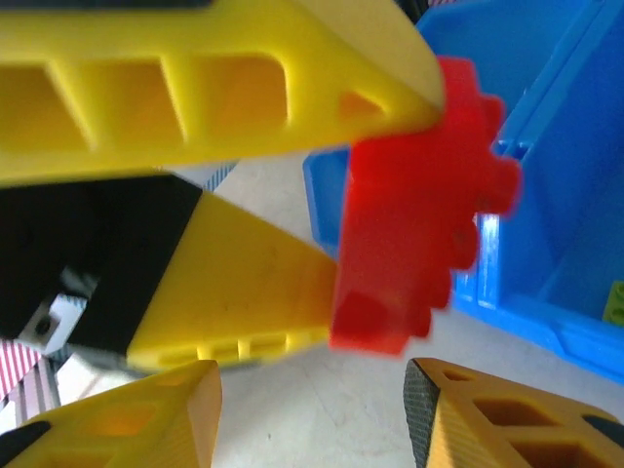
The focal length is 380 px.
If this photo were printed across a two-page spread, which page would the blue bin near (x=551, y=260) be on, right or left?
A) right
B) left
Answer:
A) right
After a vertical cut through the gripper's center, which piece, left or right, should I keep to hold on to the green lego near (x=614, y=309)?
A) right
B) left
Answer:
A) right
